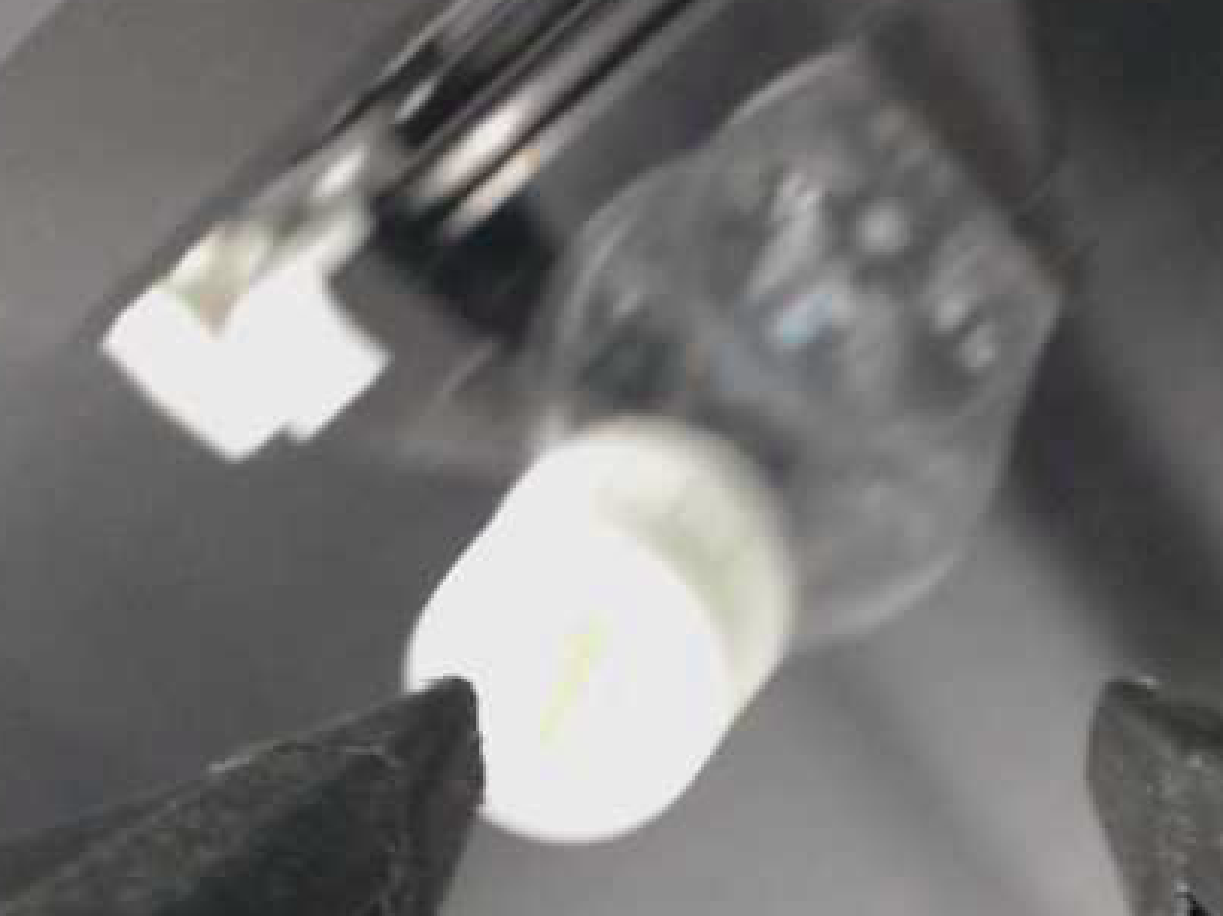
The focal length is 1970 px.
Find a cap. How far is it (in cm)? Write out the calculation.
Position in the image: (605, 620)
Edge pixels: (479, 536), (731, 726)
Size in pixels = √((731 − 479)² + (726 − 536)²) = 316 px
Physical size ≈ 3.3 cm
Distance from the camera = focal length × physical size / size in pixels = 1970 × 3.3 / 316 = 20.6 cm
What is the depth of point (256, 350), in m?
0.292
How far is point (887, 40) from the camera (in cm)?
26.9
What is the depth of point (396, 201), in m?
0.291
